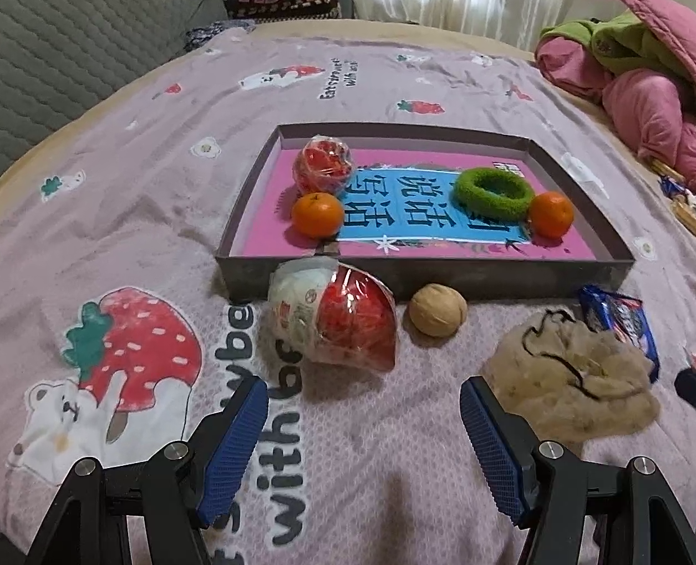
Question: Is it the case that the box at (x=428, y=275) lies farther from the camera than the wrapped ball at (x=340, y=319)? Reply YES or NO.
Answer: YES

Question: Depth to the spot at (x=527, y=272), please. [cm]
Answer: 20.1 cm

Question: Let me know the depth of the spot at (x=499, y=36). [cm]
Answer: 213.2 cm

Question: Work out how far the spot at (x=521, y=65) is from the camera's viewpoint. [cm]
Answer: 74.5 cm

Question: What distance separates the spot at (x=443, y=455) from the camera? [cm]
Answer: 15.4 cm

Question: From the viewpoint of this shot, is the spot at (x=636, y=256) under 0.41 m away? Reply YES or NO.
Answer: YES

